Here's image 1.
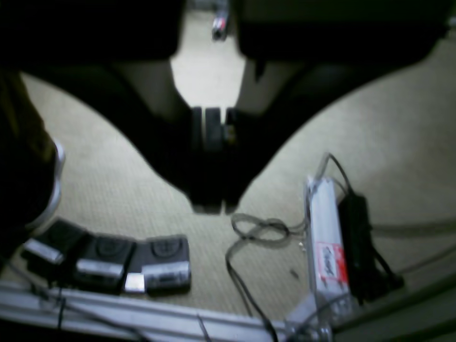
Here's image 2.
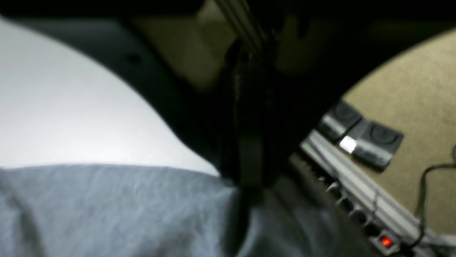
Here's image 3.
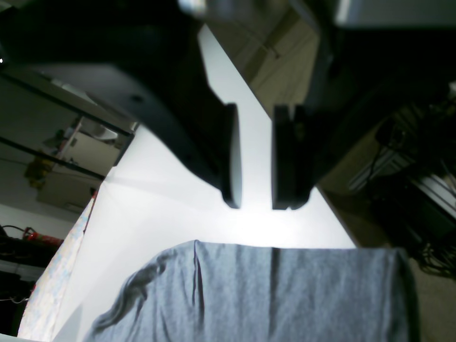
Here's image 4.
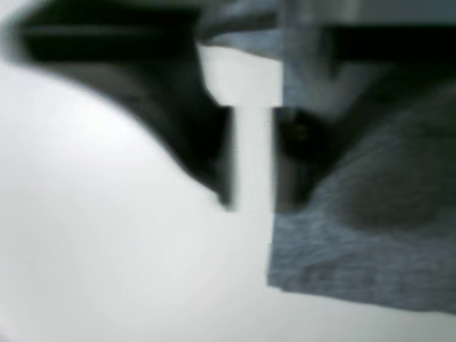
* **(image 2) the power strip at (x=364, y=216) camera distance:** 72cm
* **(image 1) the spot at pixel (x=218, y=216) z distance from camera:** 65cm
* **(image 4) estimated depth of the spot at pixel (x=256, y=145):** 19cm
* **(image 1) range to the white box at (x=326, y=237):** 56cm
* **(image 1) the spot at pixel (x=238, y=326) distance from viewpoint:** 47cm
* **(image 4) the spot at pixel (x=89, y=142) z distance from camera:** 22cm
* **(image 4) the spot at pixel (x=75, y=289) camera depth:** 23cm
